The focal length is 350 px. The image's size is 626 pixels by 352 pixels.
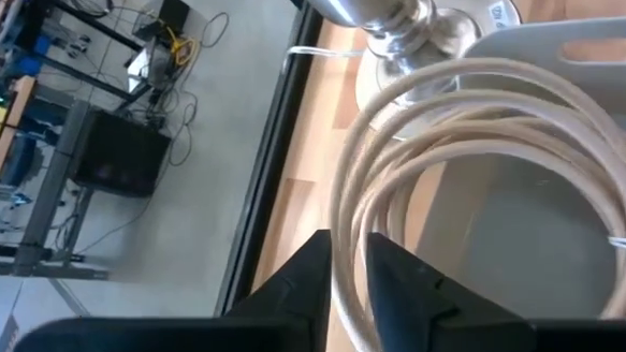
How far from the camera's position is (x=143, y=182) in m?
2.366

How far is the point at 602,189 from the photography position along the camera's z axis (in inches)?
5.24

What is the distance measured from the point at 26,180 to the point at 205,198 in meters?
1.550

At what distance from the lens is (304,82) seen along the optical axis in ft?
1.189

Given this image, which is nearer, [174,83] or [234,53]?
[234,53]

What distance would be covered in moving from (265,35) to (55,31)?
218.8 cm

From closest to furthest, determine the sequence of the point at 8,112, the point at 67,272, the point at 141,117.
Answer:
the point at 8,112
the point at 67,272
the point at 141,117

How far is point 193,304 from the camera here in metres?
1.862

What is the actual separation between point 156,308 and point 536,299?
2.310 metres

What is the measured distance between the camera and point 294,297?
65mm

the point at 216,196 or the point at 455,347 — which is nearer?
the point at 455,347

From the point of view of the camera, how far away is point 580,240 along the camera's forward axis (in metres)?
0.182

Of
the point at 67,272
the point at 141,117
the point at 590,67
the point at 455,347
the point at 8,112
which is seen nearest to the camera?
the point at 455,347

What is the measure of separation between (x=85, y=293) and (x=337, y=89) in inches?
129.28

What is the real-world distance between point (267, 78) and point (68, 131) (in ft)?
4.361

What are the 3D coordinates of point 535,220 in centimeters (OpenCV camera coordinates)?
(12.8, 2.6, 19.7)

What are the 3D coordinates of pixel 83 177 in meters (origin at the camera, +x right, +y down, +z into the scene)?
(-1.401, 0.010, 2.117)

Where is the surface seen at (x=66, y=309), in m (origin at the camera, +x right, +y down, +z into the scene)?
(-1.914, 1.036, 2.653)

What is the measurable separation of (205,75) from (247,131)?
0.793 m

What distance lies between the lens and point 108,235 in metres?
2.805

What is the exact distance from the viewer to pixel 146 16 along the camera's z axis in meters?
2.990

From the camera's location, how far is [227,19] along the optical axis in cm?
250.4

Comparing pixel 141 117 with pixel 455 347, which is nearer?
pixel 455 347
